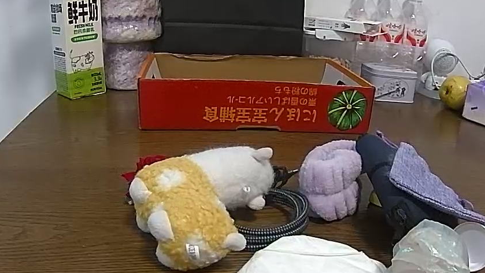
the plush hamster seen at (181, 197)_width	4.1 inches
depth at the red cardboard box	21.7 inches
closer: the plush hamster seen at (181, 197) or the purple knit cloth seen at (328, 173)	the plush hamster
